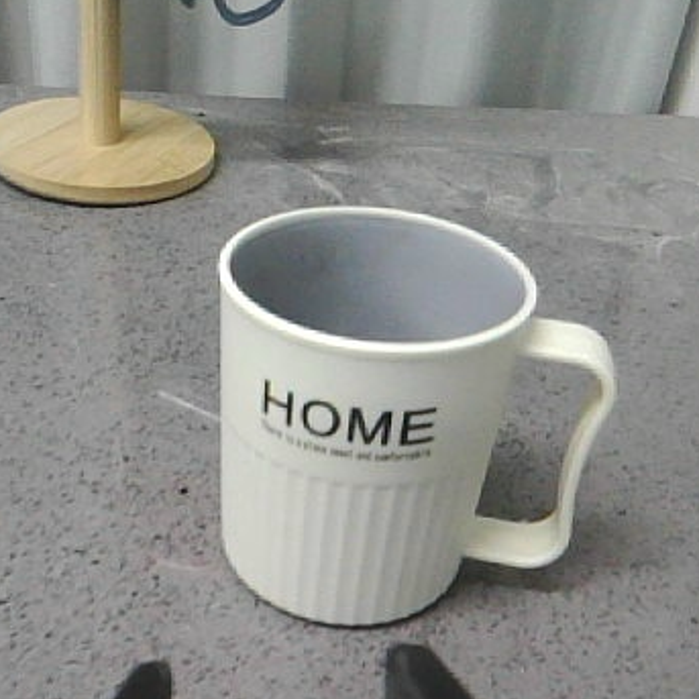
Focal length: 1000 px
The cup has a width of 4.1in.
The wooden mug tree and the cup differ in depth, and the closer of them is the cup.
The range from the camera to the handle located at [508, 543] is 12.2in.
